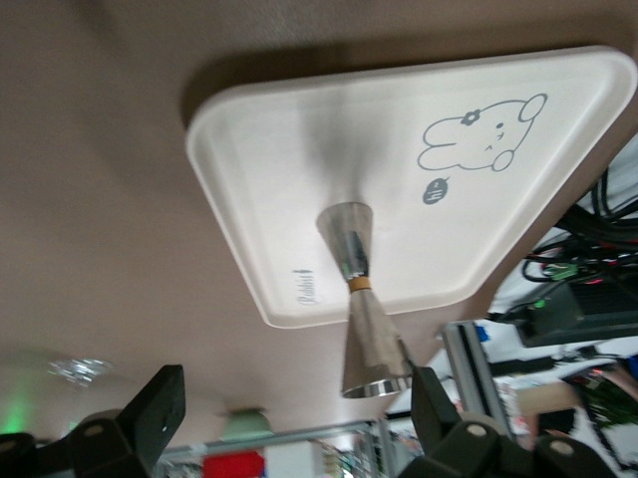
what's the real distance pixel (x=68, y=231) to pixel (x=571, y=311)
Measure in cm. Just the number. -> 49.7
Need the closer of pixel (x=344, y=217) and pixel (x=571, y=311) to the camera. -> pixel (x=344, y=217)
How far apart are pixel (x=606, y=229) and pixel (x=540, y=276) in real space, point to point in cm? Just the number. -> 15.0
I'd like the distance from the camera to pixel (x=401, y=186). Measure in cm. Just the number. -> 25.0
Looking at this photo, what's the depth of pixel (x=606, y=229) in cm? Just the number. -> 29.8
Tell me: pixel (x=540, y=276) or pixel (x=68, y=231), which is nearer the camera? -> pixel (x=68, y=231)
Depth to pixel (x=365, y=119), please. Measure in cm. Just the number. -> 19.6
